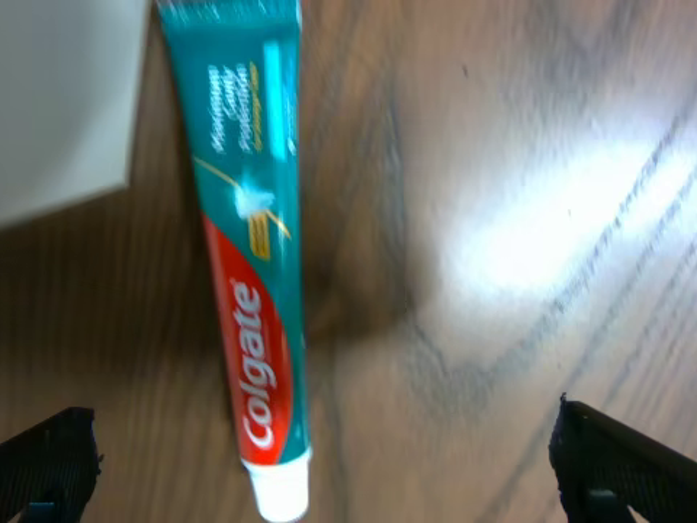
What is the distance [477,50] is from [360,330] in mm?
83

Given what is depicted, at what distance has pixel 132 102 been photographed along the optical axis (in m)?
0.122

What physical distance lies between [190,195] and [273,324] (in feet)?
0.143

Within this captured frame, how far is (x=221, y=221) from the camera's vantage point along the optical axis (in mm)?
116

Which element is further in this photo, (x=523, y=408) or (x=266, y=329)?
(x=523, y=408)

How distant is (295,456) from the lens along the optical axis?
0.132 metres

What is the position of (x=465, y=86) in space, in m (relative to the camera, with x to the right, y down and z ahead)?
(0.030, -0.045, 0.125)

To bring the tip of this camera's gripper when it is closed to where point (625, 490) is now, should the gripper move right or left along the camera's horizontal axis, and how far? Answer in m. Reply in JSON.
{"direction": "right", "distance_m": 0.052}

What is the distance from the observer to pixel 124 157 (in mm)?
125

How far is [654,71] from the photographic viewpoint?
0.413ft

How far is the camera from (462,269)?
0.139 meters

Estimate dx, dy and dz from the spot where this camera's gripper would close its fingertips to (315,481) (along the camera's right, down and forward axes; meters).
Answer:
(-0.003, 0.040, 0.063)

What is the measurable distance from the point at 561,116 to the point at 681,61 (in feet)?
0.104

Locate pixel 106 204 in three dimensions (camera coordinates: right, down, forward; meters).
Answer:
(-0.069, -0.016, 0.129)

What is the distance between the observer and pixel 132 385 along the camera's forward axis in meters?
0.145

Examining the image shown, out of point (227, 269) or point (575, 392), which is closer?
point (227, 269)

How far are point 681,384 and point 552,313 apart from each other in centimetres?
4.9

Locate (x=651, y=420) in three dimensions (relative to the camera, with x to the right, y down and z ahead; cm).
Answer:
(9.6, 5.0, 15.5)

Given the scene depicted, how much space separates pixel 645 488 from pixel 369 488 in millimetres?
104

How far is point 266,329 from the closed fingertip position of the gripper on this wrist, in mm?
33

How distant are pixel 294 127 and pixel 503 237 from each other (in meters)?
0.066

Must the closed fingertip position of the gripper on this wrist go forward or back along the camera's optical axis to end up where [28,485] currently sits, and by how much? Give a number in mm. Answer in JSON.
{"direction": "back", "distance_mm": 24}

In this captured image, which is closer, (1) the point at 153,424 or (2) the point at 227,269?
(2) the point at 227,269

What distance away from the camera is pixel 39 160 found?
125mm

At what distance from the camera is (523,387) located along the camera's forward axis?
15.0cm
